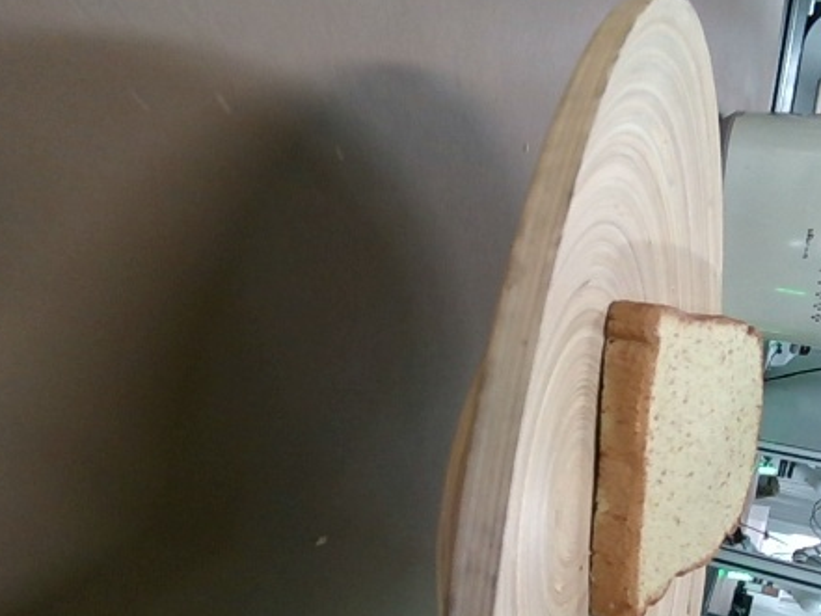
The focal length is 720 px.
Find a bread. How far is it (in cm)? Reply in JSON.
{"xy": [678, 458], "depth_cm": 23.5}
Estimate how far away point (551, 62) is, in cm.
34.8
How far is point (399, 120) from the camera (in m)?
0.240
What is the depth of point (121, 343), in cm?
15.8
